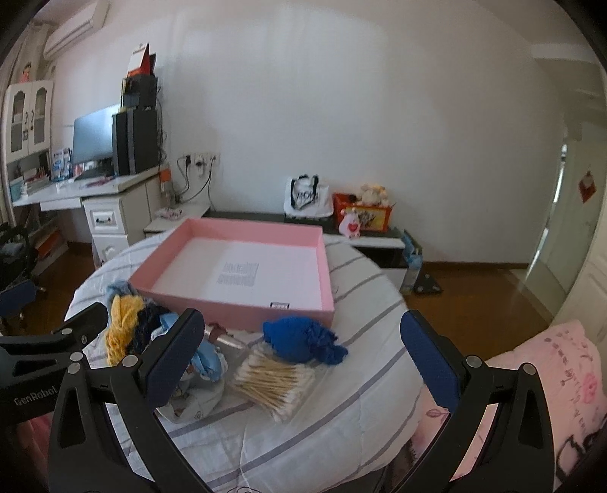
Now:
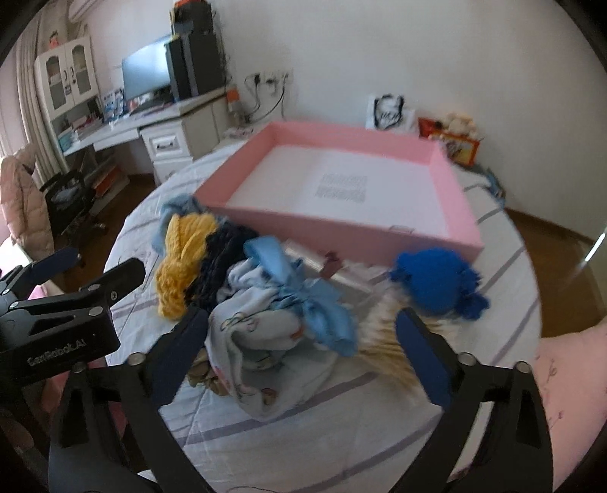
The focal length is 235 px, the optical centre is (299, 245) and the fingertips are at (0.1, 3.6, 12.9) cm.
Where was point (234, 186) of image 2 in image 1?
[157, 274]
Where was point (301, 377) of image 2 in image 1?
[198, 399]
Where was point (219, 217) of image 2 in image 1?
[146, 299]
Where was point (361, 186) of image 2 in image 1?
[253, 272]
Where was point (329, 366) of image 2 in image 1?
[217, 394]
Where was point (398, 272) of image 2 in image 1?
[265, 335]
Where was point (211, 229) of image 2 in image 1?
[140, 307]
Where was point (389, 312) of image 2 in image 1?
[258, 361]
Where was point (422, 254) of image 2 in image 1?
[280, 321]
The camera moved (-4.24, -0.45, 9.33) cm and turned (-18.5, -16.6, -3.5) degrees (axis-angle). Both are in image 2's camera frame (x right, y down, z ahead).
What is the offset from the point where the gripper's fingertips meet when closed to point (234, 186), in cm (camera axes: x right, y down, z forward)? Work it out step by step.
Same point in image 1: (157, 274)
Lens distortion: too large to triangulate
Depth: about 28.9 cm
Right of the camera: about -8.5 cm
Down from the camera: about -7.7 cm
From the fingertips = (right, down, depth) - fingertips = (-8.5, -7.7, 28.9) - (0.1, 3.6, 12.9) = (-8.6, -11.3, 16.0) cm
Between the fingers? no
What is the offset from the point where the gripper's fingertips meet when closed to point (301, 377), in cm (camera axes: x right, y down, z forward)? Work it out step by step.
Same point in image 1: (198, 399)
Lens distortion: too large to triangulate
Depth: about 13.3 cm
Right of the camera: about 0.1 cm
Down from the camera: about 8.5 cm
From the fingertips = (right, down, depth) - fingertips = (0.1, 8.5, 13.3) - (0.1, 3.6, 12.9) = (0.0, 4.9, 0.4) cm
Between the fingers? no
